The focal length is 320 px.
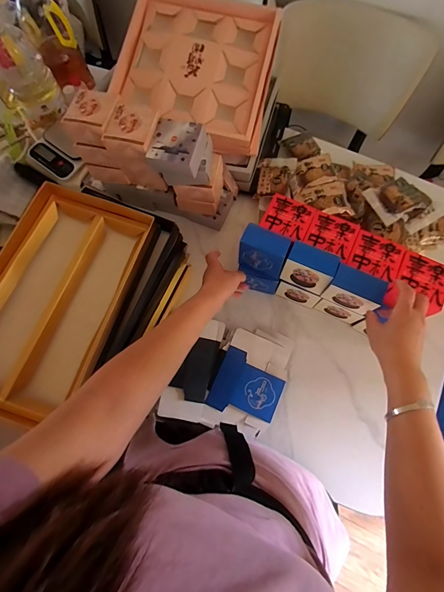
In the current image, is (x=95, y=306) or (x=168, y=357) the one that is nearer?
(x=168, y=357)

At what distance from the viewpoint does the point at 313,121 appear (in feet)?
4.18

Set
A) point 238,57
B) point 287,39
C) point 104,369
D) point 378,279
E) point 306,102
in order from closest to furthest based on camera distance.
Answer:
point 104,369 → point 378,279 → point 238,57 → point 287,39 → point 306,102

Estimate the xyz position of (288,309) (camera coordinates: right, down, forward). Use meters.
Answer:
(0.144, 0.029, 0.704)

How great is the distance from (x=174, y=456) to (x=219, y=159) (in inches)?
21.21

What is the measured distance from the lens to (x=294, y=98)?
1.08m

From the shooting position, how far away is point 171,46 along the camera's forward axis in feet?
2.27

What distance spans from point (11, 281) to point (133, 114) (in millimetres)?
371

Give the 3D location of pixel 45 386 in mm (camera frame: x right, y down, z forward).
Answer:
(-310, 158, 571)

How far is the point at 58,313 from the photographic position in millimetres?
567

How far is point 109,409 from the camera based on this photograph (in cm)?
38.4

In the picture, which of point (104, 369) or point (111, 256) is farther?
point (111, 256)

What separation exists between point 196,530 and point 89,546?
9.2cm

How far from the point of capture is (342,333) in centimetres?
69.2

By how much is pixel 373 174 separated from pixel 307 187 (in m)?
0.17

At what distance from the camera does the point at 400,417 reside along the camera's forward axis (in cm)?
41.6

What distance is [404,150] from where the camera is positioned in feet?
4.12

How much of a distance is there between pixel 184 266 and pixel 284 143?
0.41 m

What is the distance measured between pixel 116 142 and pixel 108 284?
26.4 centimetres

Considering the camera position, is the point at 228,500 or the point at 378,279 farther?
the point at 378,279

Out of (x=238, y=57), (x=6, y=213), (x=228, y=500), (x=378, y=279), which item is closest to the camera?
(x=228, y=500)

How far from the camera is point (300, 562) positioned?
0.27 m

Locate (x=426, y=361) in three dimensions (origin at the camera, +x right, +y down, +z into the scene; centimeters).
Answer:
(43.0, 13.6, 69.4)
